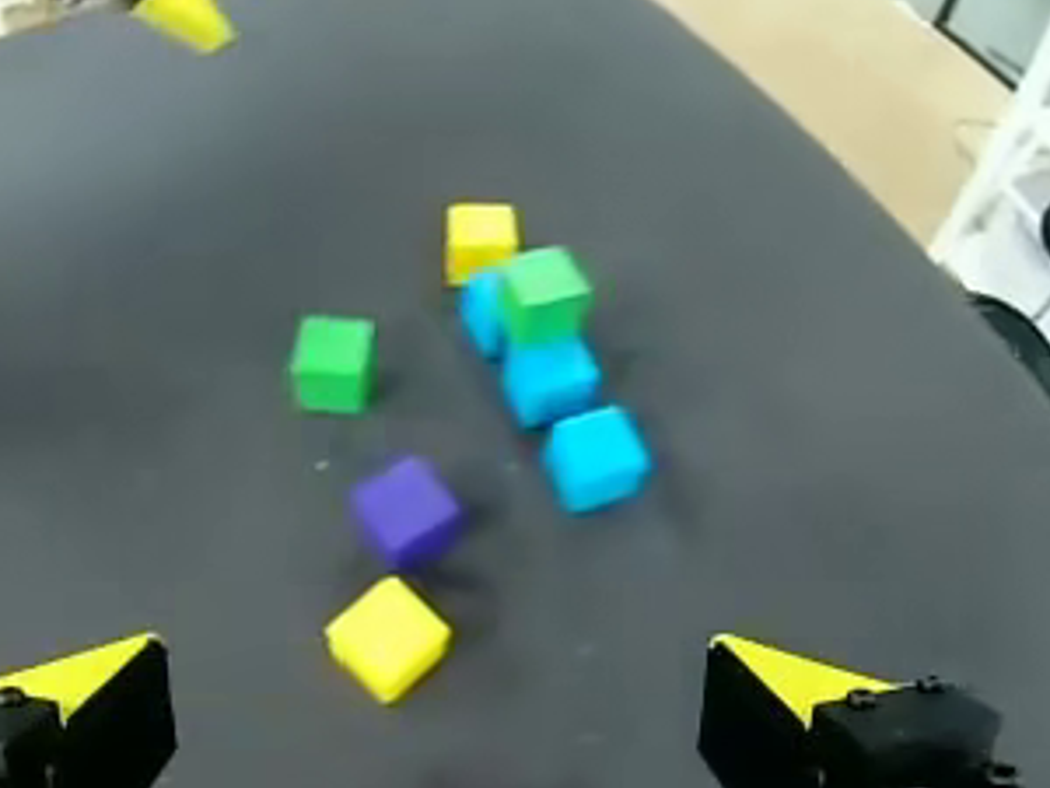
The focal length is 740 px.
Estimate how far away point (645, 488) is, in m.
0.323
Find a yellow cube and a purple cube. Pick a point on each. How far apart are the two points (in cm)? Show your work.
Yellow cube: at (390, 639), depth ≈ 24.4 cm
Purple cube: at (407, 509), depth ≈ 27.5 cm
Gap in the image plane ≈ 4.1 cm
Depth gap = 27.5 - 24.4 = 3.1 cm
Total distance = √(gap in the image plane² + depth gap²) = √(4.1² + 3.1²) = 5.1 cm
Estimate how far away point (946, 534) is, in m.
0.319
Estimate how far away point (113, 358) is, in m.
0.339
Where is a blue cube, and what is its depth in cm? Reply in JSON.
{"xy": [593, 457], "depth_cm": 29.7}
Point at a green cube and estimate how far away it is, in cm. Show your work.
Location: (327, 369)
Opposite edges: (327, 413), (335, 318)
Size in the image = √((335 - 327)² + (413 - 318)²) = 95 px
Actual size ≈ 4.2 cm
Distance = focal length × actual size / size in the image = 740 × 4.2 / 95 = 32.7 cm
